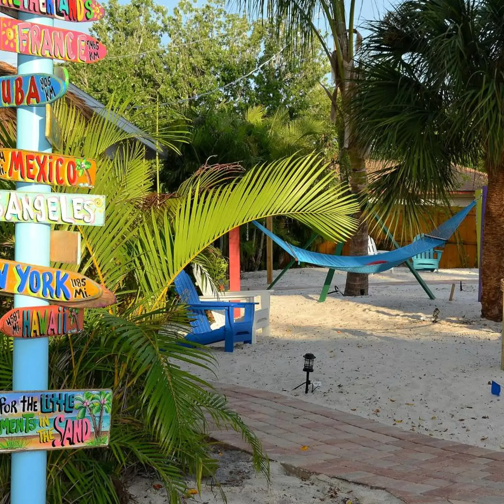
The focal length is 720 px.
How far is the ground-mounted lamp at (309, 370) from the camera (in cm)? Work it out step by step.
Opposite edges: (309, 352), (308, 392)
Real size ≈ 32.0 cm
Apparent size = √((309 − 308)² + (392 − 352)²) = 40 px
Depth = focal length × real size / apparent size = 720 × 32.0 / 40 = 576.0 cm
